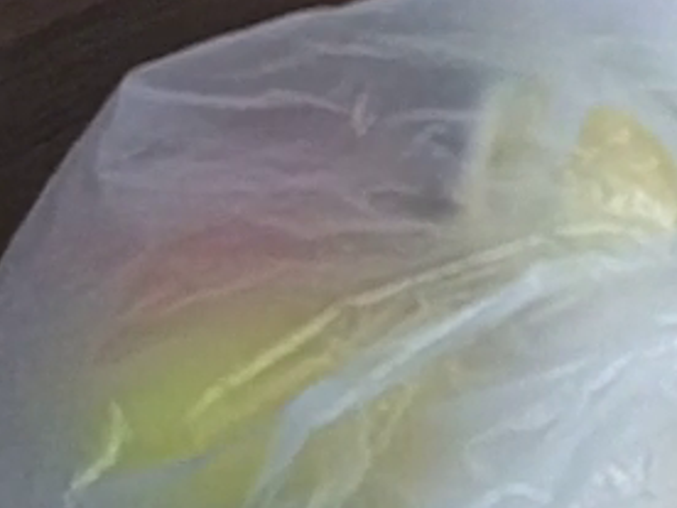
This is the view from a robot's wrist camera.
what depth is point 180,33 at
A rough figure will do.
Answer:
0.26 meters.
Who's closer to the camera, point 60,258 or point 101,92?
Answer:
Point 60,258.
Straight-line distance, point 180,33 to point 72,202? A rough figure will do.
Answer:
0.07 meters.
